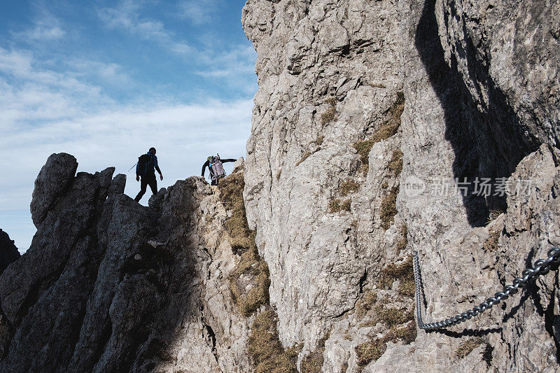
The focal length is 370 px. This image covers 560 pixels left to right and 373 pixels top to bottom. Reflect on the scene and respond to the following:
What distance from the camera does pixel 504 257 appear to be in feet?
30.5

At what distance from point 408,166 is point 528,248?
8.30 metres

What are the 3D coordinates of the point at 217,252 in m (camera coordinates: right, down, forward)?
(-4.35, 4.62, 26.03)

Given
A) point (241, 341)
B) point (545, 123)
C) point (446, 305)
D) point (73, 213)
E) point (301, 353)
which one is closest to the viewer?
point (545, 123)

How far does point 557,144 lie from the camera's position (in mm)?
7652

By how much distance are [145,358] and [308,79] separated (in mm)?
18990

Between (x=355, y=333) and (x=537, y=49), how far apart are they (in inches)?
427

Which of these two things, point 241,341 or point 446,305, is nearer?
point 446,305

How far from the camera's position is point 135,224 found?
2616cm

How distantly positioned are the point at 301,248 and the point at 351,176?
173 inches

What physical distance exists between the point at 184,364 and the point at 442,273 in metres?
15.7

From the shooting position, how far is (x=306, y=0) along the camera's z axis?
26.9 metres

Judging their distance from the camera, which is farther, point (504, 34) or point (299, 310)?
point (299, 310)

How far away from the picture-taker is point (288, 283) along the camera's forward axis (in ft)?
60.3

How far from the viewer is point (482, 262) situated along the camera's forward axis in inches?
403

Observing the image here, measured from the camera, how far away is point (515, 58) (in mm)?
8586

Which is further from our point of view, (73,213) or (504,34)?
(73,213)

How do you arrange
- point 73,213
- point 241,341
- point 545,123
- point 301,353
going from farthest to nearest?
1. point 73,213
2. point 241,341
3. point 301,353
4. point 545,123

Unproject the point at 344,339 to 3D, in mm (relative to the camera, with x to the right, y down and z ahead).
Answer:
(2446, 5855, 14305)

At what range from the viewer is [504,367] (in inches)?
319

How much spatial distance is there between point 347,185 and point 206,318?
11960 millimetres

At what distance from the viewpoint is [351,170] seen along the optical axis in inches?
744

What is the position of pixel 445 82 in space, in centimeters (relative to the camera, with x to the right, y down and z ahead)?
(686, -432, 1552)
